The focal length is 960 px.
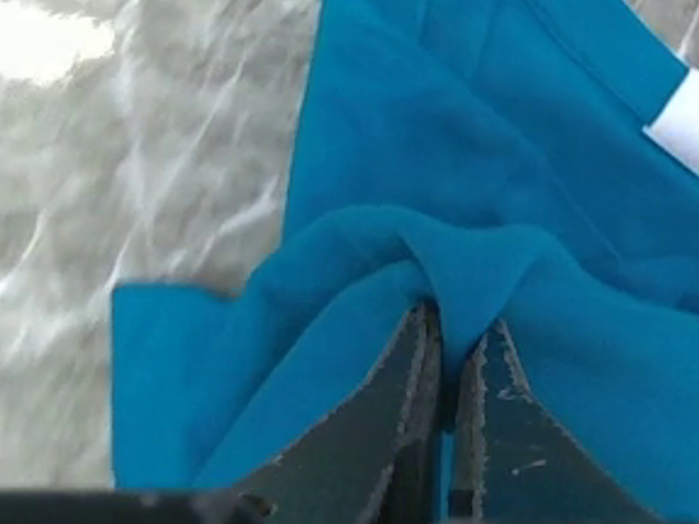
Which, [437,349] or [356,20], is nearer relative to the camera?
[437,349]

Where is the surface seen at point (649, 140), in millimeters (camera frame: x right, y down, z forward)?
(87, -35, 267)

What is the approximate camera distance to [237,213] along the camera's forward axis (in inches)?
9.92

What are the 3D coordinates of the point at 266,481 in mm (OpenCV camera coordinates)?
(-7, 19, 85)

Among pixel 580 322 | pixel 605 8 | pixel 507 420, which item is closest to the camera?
pixel 507 420

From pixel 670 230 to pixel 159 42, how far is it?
0.15 m

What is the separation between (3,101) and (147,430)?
0.09 metres

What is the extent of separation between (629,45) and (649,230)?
0.180ft

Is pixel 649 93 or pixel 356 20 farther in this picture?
pixel 649 93

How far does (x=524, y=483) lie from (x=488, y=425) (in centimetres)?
1.6

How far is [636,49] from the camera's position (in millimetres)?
259

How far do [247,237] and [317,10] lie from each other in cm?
6.1

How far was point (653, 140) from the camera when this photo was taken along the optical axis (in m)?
0.27

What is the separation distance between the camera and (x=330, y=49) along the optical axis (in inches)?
9.32

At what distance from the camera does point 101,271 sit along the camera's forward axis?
0.25 meters

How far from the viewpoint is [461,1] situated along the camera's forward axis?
245 millimetres

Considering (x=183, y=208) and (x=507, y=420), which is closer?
(x=507, y=420)

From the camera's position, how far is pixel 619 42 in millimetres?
258

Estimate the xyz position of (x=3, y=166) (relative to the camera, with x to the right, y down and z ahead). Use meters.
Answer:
(-0.081, -0.023, 0.239)

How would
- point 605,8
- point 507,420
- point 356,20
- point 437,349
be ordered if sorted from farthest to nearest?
point 605,8 > point 356,20 > point 437,349 > point 507,420

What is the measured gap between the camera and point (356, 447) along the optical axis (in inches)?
3.66

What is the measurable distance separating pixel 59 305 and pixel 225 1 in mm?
85

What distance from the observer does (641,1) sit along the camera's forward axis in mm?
263
